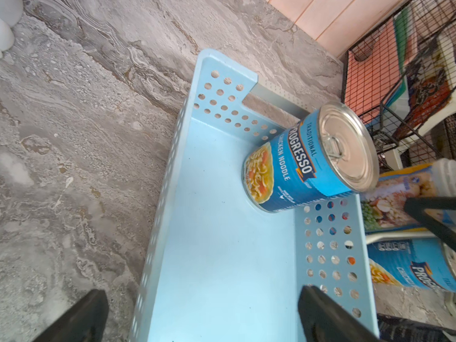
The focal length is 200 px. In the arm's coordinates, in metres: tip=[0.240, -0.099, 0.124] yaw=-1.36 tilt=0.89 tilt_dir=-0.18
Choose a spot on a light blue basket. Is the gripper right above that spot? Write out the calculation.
Light blue basket: pixel (233, 258)
Where the gripper would land: (153, 273)
Gap right in the image ≈ 0.086 m
Gap up in the image ≈ 0.011 m
Image right, in the arm's axes = (cos(yaw), sin(yaw)) = (cos(-1.36), sin(-1.36)) = (0.209, -0.978)
Image up, in the arm's axes = (-sin(yaw), cos(yaw)) = (0.978, 0.209)
Move = gap right × image right + gap up × image up = 0.086 × (0.209, -0.978) + 0.011 × (0.978, 0.209) = (0.029, -0.082) m
New position = tip + move = (0.240, -0.099) + (0.029, -0.082) = (0.269, -0.181) m
Length of the move = √(0.029² + (-0.082)²) = 0.087 m
Lined up (within 0.02 m)? 0.087 ≥ 0.02, so no
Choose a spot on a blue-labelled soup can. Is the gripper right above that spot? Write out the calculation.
Blue-labelled soup can: pixel (318, 161)
Where the gripper would land: (153, 273)
Gap right in the image ≈ 0.110 m
Gap up in the image ≈ 0.085 m
Image right, in the arm's axes = (cos(yaw), sin(yaw)) = (cos(-1.36), sin(-1.36)) = (0.209, -0.978)
Image up, in the arm's axes = (-sin(yaw), cos(yaw)) = (0.978, 0.209)
Move = gap right × image right + gap up × image up = 0.110 × (0.209, -0.978) + 0.085 × (0.978, 0.209) = (0.106, -0.090) m
New position = tip + move = (0.240, -0.099) + (0.106, -0.090) = (0.346, -0.189) m
Length of the move = √(0.106² + (-0.090)²) = 0.139 m
Lined up (within 0.02 m)? 0.139 ≥ 0.02, so no
